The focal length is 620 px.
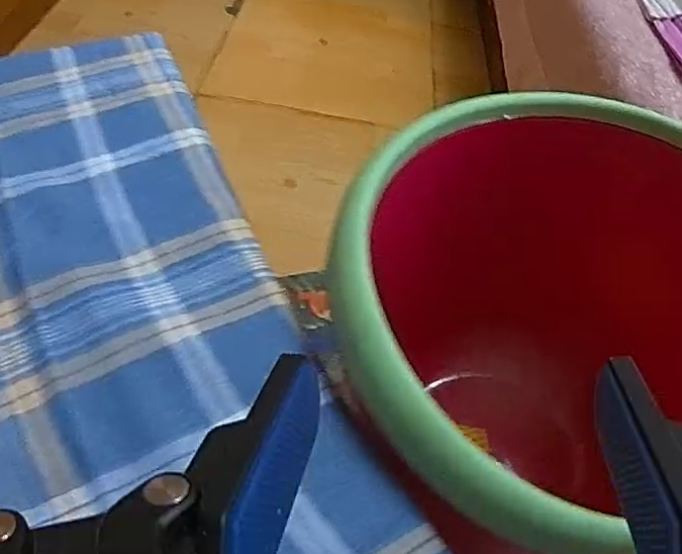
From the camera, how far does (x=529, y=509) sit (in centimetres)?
18.3

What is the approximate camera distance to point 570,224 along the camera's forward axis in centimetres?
36.3

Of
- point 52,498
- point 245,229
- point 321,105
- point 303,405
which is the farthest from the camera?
point 321,105

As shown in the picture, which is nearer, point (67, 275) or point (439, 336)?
point (67, 275)

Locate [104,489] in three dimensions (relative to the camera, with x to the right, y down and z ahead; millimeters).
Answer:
(-82, 72, 190)

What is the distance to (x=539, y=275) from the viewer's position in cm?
39.9

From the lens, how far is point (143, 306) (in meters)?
0.24

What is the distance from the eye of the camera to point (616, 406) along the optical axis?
0.10 meters

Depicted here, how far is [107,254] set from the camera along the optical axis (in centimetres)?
25.2

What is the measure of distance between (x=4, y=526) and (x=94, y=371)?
5.78 inches

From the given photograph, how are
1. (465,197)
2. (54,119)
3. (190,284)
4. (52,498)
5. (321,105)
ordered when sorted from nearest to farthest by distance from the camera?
(52,498) < (190,284) < (54,119) < (465,197) < (321,105)

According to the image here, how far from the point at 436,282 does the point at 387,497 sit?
0.21 meters

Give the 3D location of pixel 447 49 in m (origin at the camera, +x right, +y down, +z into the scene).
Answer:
(0.259, -0.577, 1.483)

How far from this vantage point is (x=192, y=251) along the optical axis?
0.851 ft

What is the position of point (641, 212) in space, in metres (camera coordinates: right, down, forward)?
(0.177, -0.036, 0.336)

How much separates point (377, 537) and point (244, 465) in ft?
0.40

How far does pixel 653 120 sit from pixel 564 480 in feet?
0.86

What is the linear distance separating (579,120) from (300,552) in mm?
262

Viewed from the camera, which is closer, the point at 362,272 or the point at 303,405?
the point at 303,405

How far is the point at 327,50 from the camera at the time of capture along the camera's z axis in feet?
4.59

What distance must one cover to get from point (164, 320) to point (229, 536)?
0.549 ft

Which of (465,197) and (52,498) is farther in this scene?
(465,197)

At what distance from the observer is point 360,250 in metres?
0.23
